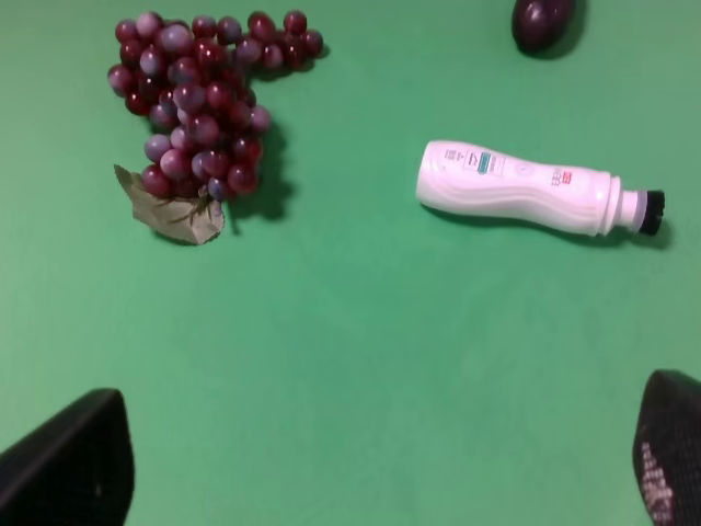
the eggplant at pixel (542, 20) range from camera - 16.7 inches.
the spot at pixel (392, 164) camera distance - 16.0 inches.
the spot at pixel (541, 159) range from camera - 16.1 inches.
